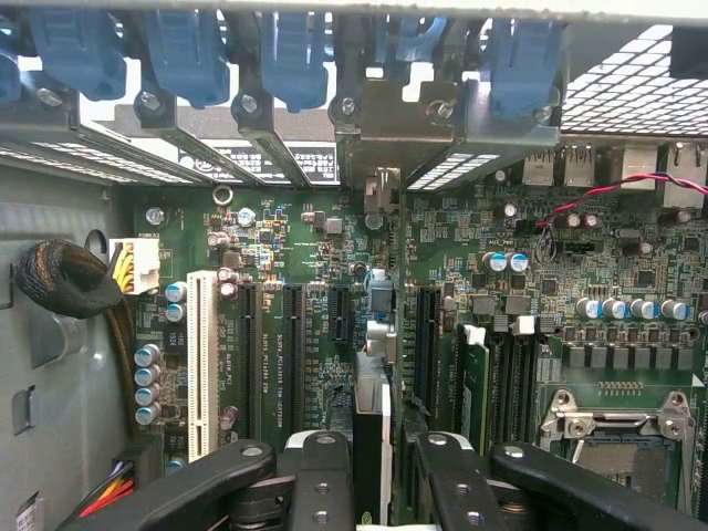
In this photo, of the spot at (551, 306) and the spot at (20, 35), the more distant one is the spot at (551, 306).
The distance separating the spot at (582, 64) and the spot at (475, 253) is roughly 11.1 centimeters.
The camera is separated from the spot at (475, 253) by 20.3 centimeters.
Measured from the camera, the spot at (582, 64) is 9.9 centimeters away.
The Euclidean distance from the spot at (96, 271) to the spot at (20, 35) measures 9.8 centimeters.
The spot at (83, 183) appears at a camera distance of 17.3 centimeters.
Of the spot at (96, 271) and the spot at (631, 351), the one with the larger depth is the spot at (631, 351).
